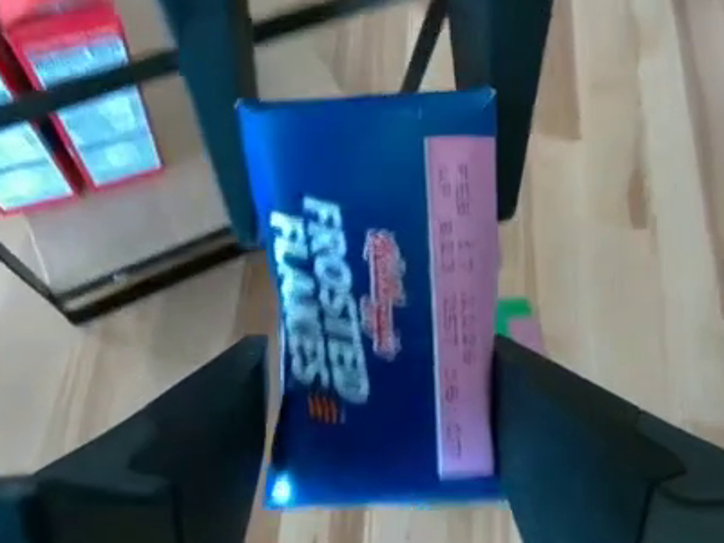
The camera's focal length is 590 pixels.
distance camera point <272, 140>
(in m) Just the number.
0.093
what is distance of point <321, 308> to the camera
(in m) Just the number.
0.095
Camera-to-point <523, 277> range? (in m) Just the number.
0.383
